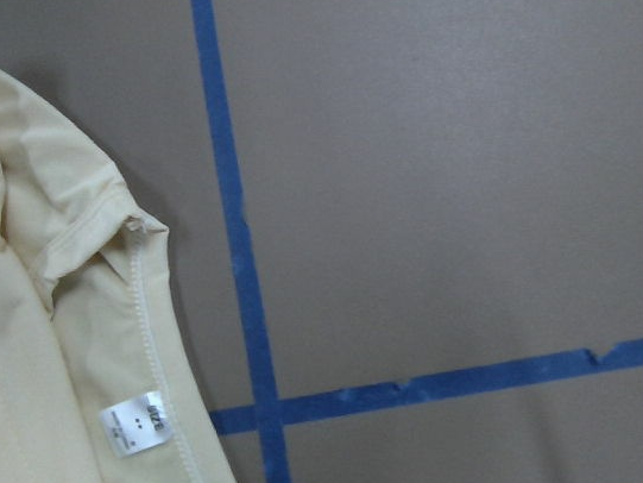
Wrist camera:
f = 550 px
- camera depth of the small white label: 0.218 metres.
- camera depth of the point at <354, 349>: 0.220 metres.
